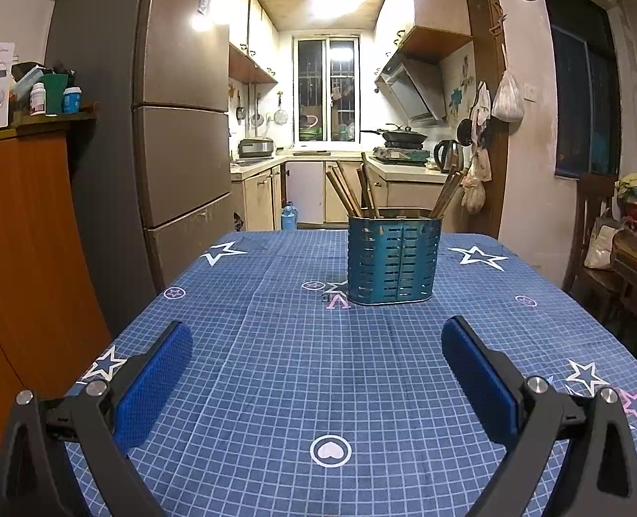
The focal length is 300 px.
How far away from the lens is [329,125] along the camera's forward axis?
3.333 meters

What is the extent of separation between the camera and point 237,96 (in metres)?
2.745

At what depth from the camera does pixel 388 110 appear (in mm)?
3072

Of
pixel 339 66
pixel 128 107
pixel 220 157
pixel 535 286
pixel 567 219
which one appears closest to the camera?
pixel 535 286

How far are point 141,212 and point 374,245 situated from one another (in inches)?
26.11

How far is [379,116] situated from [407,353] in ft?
10.943

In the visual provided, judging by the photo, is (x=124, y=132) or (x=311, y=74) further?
(x=311, y=74)

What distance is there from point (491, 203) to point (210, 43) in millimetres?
1491

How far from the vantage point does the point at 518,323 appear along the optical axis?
0.385 metres

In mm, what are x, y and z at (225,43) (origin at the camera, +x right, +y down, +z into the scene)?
(-385, -872, 958)

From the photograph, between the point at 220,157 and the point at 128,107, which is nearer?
the point at 128,107

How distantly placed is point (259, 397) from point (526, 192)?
5.152 ft

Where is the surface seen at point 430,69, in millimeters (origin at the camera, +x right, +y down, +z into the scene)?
(851, -1409, 1828)

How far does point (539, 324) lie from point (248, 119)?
3.407 meters

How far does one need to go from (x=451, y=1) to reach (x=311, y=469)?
2038 millimetres

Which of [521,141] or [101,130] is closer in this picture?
[101,130]

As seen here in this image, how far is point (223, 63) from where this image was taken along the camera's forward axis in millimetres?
989

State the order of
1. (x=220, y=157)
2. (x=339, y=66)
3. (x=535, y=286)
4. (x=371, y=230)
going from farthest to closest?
(x=339, y=66), (x=220, y=157), (x=535, y=286), (x=371, y=230)

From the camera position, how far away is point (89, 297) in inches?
28.96

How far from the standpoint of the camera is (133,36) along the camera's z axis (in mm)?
543

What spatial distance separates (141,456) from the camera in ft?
0.653

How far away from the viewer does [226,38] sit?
96.1 cm

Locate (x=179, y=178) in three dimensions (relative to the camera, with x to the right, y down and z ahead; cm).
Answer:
(-43.1, -24.2, 84.0)
